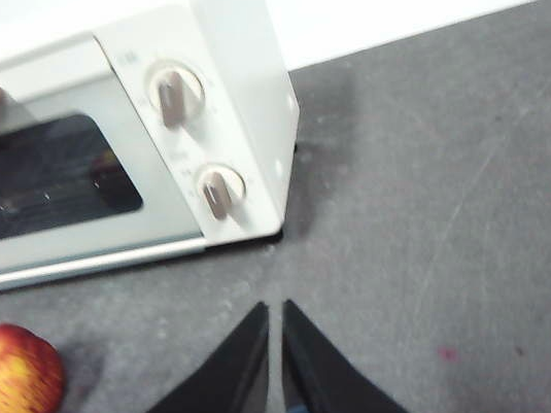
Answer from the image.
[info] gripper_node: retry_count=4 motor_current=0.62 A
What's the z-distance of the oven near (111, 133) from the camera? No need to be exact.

32 cm

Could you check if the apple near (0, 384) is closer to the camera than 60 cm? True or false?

True

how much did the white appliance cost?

can't tell from a photo

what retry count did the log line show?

4 retries

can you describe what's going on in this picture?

a white toaster oven with its door shut sits on a dark grey surface, tilted in the frame. a red and yellow fruit is partly in view nearby, and dark gripper fingers poke in from the bottom edge.

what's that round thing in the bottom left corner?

it looks like a red and yellow apple, partly cut off by the edge of the picture.

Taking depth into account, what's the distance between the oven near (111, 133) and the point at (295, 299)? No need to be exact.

17 cm

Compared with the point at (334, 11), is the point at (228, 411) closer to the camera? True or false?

True

